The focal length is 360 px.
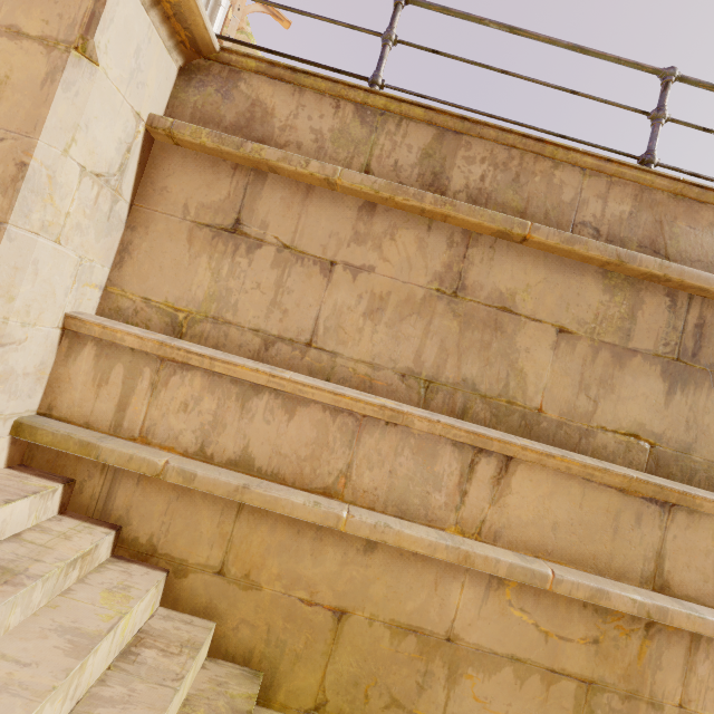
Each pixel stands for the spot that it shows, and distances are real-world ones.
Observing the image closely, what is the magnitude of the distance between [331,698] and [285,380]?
1.91 m

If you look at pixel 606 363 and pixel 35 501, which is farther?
pixel 606 363

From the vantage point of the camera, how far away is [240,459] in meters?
2.20

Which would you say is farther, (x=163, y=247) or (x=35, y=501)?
(x=163, y=247)

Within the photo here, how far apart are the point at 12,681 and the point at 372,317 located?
7.60 feet

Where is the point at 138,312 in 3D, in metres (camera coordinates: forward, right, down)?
(2.45, -1.50, -0.30)

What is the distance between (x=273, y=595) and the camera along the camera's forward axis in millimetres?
2154

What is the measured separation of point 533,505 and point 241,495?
1.78 m

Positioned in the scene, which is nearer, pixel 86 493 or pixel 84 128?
pixel 84 128

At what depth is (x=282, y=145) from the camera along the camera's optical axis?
2543 millimetres

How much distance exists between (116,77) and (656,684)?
4842 millimetres

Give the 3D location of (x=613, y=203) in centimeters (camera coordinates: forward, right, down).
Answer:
(256, 184, -110)

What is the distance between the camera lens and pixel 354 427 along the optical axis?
223 cm

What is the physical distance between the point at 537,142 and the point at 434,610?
126 inches

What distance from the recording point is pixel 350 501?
2.20 m

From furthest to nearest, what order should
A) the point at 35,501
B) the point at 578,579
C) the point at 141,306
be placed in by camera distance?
the point at 141,306
the point at 578,579
the point at 35,501

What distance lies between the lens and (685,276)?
2.41m

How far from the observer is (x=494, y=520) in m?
2.21

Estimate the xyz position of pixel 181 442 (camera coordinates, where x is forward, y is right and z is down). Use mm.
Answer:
(2203, -1084, 527)

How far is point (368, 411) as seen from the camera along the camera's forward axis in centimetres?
222

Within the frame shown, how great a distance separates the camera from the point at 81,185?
6.77ft

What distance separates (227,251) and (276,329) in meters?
0.65

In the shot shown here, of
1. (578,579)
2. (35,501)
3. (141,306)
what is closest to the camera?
(35,501)
